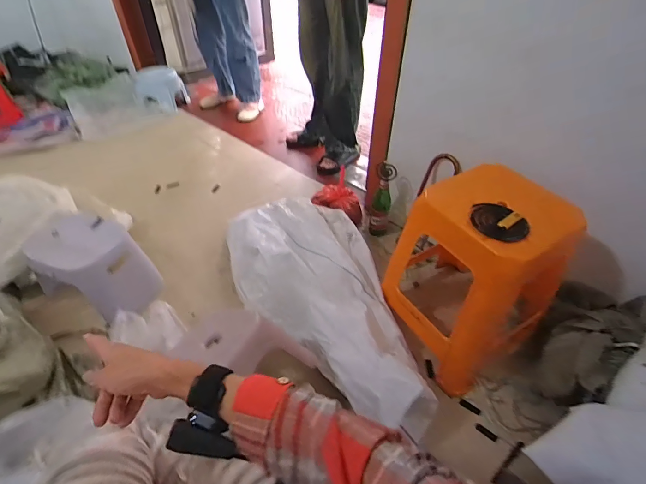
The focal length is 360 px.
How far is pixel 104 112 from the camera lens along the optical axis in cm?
217.2

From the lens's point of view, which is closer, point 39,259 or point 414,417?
point 414,417

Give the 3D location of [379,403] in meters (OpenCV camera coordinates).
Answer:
(0.133, 0.379, 0.832)

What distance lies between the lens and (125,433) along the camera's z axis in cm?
61.8

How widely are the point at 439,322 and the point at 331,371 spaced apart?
1.336ft

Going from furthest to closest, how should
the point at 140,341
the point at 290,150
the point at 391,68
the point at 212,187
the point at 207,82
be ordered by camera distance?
the point at 207,82
the point at 290,150
the point at 212,187
the point at 391,68
the point at 140,341

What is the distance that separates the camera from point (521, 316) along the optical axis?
1.180m

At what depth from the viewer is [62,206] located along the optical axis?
4.414ft

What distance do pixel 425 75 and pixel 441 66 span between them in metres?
0.067

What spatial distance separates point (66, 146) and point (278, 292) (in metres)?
1.775

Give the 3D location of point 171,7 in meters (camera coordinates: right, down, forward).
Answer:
(-0.987, -1.530, 2.324)

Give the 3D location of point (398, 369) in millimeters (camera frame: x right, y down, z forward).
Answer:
(178, 301, 840)

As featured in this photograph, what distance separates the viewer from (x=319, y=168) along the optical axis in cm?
186.1

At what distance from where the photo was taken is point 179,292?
49.13 inches

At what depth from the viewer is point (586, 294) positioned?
3.907 ft

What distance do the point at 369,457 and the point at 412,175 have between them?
1.172m

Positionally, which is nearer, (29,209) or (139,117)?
(29,209)

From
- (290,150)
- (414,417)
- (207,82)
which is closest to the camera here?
(414,417)

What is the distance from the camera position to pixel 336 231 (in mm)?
1251

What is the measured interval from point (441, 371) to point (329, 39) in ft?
4.623

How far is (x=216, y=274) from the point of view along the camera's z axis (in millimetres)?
1317

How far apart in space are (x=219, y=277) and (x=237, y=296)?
0.118 m

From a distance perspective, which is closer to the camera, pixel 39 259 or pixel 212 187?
pixel 39 259
